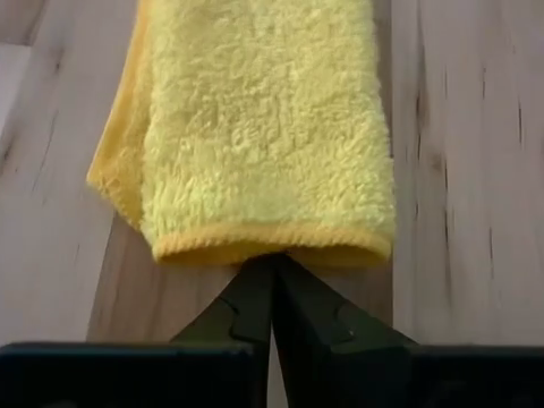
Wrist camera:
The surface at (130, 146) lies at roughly 101mm from the camera.
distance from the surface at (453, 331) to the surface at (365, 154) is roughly 59mm
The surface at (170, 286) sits 107mm from the camera.
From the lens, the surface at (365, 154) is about 98mm away.
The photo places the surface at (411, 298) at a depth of 113mm.
